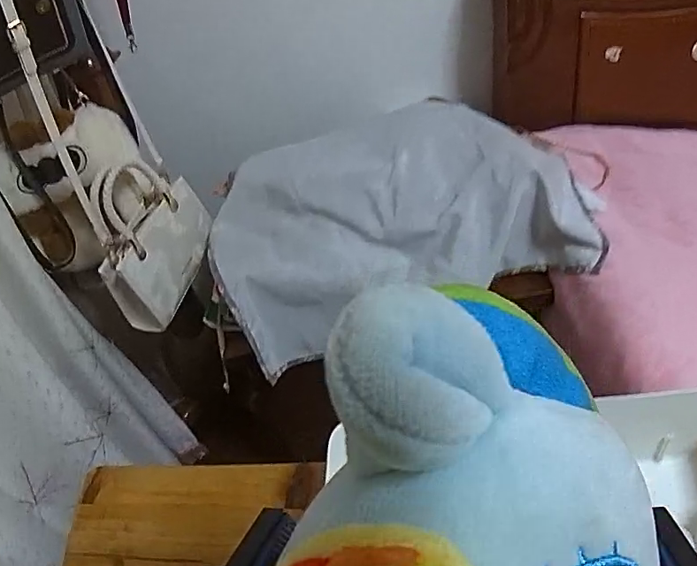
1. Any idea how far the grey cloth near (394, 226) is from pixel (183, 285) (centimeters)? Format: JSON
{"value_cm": 32.9}
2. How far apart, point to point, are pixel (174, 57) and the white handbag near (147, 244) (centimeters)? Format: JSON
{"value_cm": 45.7}
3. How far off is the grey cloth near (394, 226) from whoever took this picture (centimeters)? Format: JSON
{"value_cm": 76.7}
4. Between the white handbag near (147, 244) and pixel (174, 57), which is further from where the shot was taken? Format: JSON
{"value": "pixel (174, 57)"}
